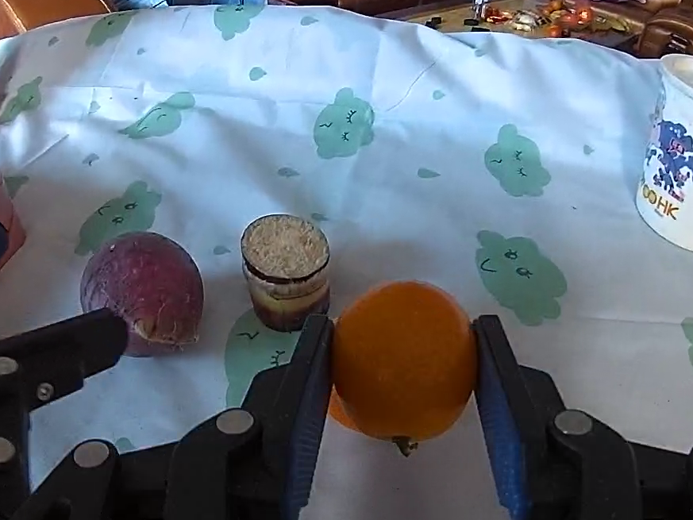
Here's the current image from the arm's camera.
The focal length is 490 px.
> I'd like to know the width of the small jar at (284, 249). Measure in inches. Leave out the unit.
1.3
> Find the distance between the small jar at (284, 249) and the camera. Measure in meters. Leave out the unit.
0.190
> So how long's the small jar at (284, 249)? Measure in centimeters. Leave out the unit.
4.9
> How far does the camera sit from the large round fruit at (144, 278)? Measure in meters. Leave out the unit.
0.156
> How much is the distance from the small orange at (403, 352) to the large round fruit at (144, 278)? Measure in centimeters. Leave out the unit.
10.7
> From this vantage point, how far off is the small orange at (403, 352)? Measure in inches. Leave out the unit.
4.0
